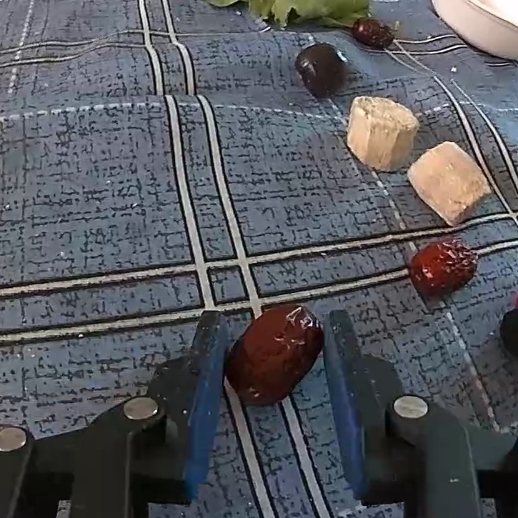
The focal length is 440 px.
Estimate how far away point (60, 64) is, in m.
0.187
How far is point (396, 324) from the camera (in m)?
0.144
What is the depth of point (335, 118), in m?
0.206
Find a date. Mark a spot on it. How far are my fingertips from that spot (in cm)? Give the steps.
Where the fingertips would meet: pixel (274, 323), depth ≈ 13.1 cm
Date: pixel (275, 354), depth ≈ 11.3 cm
Forward = object depth − fingertip depth = 11.3 − 13.1 = -1.8 cm
Right of the fingertips ≈ 0.0 cm
Down from the fingertips ≈ 0.4 cm
Straight-line distance = √(forward² + right² + down²) = √((-1.8)² + 0.0² + 0.4²) = 1.8 cm
